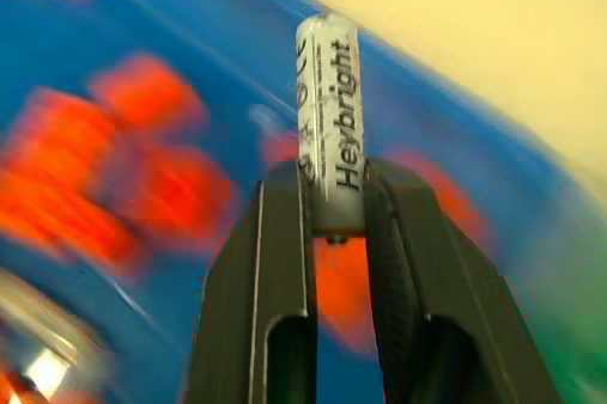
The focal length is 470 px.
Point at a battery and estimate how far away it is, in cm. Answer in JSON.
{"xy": [331, 117], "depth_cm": 9.5}
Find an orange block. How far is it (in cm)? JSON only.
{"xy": [150, 97], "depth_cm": 19.5}
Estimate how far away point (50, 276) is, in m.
0.163
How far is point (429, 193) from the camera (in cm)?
7.5
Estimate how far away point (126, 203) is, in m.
0.174
